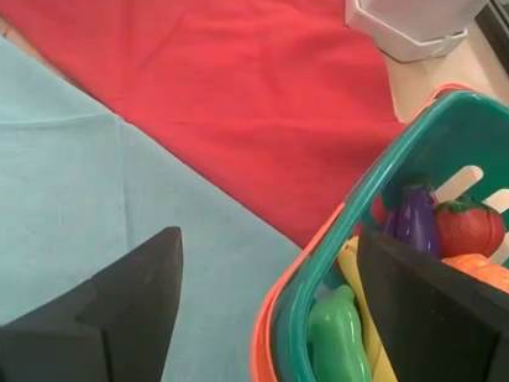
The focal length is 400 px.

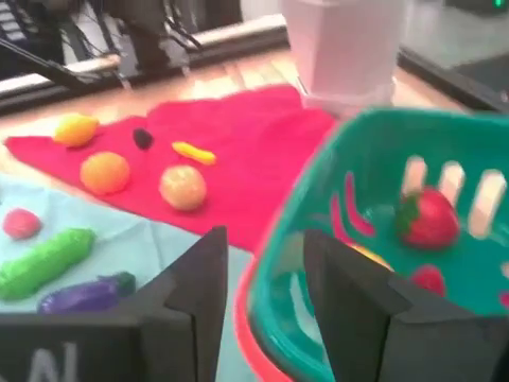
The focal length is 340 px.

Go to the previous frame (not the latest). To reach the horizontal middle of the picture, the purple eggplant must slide left.
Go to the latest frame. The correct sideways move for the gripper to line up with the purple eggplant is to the left.
